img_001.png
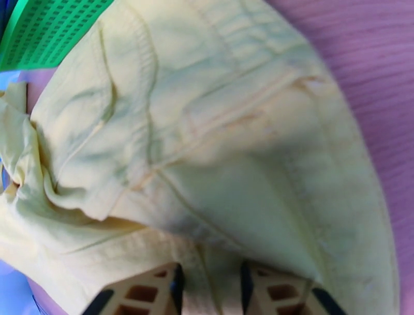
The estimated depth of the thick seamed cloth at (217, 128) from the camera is 9.1 cm.
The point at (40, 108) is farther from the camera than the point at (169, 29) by 8.0 cm.
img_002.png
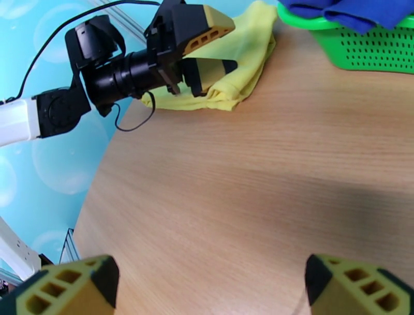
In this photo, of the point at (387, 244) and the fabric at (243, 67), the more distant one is the fabric at (243, 67).
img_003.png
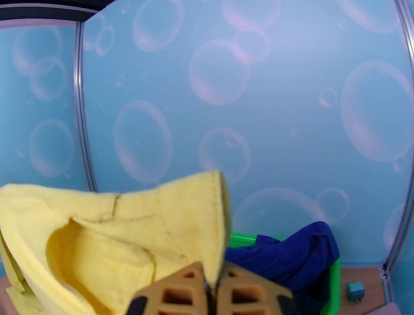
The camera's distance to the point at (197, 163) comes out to 63.8 cm.
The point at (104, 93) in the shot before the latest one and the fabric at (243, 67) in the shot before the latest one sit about 19.4 cm from each other.
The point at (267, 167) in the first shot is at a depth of 8.6 cm.
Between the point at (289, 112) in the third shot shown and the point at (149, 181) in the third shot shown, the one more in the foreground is the point at (289, 112) in the third shot shown.
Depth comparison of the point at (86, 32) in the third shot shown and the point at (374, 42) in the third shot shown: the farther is the point at (86, 32) in the third shot shown.
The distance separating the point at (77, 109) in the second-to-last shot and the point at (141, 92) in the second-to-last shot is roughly 8.2 cm.
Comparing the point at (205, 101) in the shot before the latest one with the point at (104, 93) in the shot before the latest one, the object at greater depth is the point at (205, 101) in the shot before the latest one.
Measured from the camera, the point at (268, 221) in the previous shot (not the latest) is 20.3 cm away.
